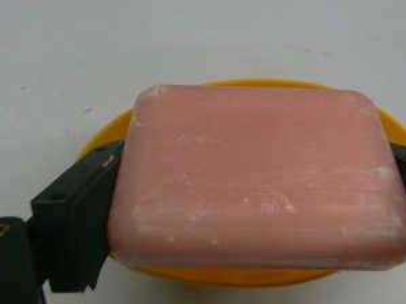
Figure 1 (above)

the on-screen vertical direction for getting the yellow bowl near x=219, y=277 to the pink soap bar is up
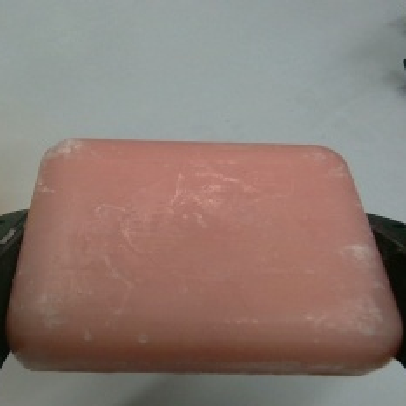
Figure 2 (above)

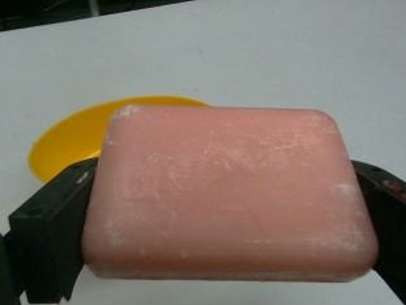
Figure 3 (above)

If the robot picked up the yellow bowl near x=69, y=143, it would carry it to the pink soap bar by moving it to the right in the frame.
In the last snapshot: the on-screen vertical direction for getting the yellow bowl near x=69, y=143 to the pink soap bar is down
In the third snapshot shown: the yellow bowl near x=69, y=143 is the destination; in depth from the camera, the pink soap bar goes farther
